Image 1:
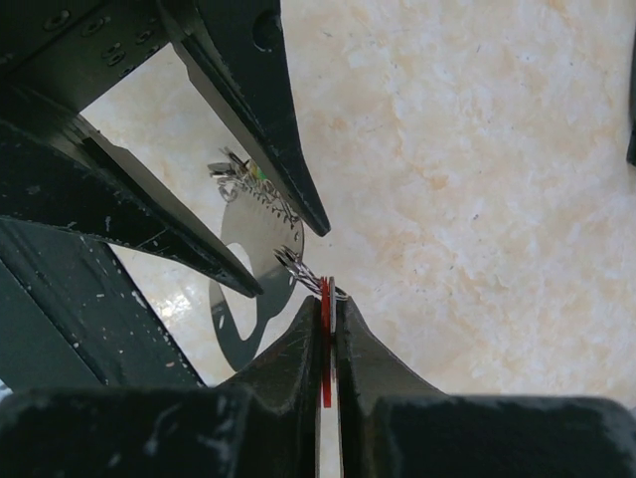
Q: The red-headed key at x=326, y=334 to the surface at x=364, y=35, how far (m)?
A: roughly 0.316 meters
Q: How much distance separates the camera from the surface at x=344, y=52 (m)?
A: roughly 0.356 meters
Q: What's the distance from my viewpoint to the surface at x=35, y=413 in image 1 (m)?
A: roughly 0.033 meters
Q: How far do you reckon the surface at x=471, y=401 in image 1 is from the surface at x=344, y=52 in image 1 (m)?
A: roughly 0.364 meters
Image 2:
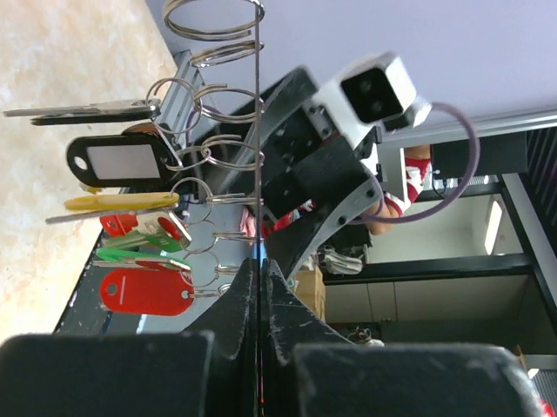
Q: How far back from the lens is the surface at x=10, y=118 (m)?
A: roughly 0.341 meters
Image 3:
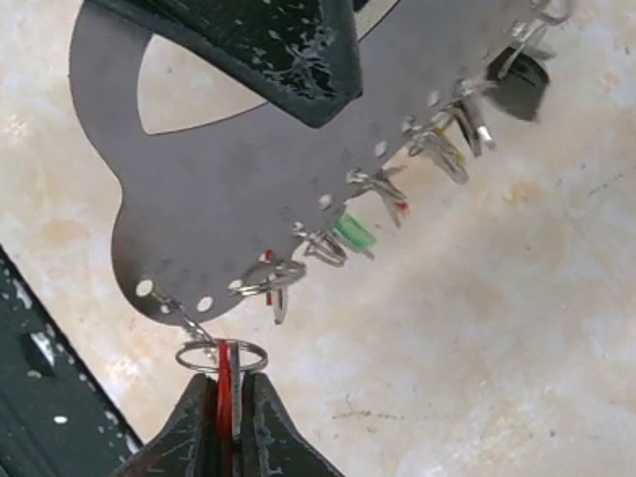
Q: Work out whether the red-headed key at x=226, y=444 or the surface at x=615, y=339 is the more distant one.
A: the surface at x=615, y=339
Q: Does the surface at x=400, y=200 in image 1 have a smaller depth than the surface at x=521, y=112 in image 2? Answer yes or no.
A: yes
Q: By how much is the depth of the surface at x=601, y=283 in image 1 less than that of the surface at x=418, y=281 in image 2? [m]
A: 3.625 meters
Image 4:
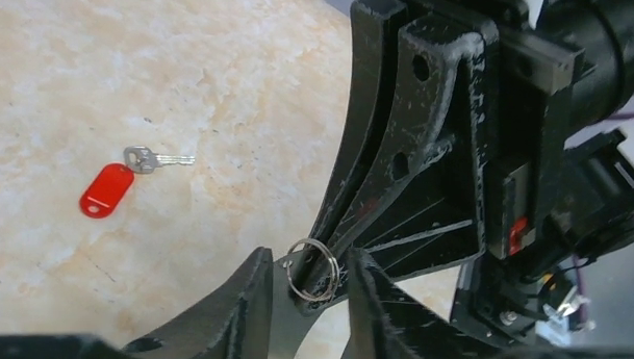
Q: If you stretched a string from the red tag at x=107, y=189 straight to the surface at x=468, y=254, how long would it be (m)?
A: roughly 0.242 meters
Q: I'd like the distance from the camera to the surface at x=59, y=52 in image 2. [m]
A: roughly 0.408 meters
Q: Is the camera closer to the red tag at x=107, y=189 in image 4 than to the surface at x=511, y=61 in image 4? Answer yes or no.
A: no
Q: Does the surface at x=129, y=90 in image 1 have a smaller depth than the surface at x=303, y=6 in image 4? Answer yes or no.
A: yes
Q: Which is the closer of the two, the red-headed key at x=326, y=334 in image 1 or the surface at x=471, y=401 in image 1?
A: the surface at x=471, y=401 in image 1
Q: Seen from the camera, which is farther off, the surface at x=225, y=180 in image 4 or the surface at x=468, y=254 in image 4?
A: the surface at x=225, y=180 in image 4
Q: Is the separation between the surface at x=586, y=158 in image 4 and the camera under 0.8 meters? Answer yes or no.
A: yes
